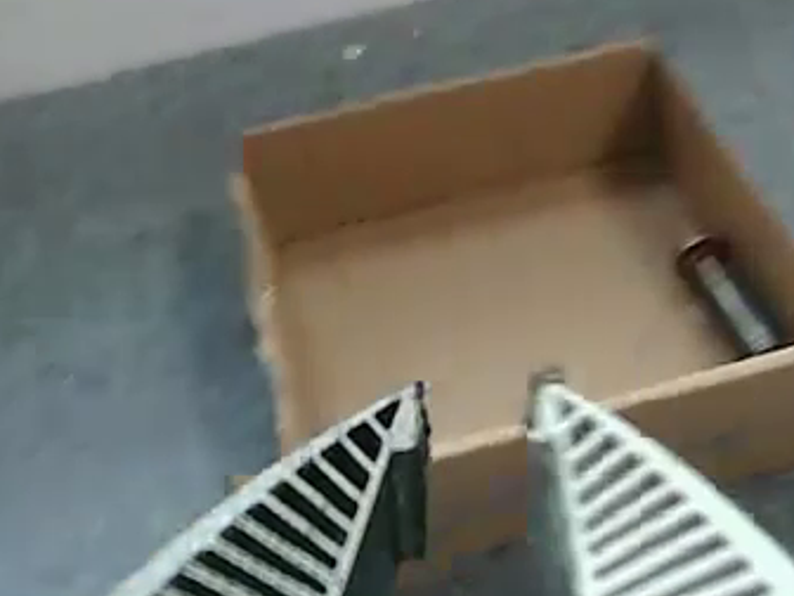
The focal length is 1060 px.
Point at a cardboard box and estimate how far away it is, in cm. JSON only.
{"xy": [471, 235], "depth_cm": 38.8}
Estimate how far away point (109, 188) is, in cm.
43.5
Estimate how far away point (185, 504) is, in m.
0.32
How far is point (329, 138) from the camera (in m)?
0.37
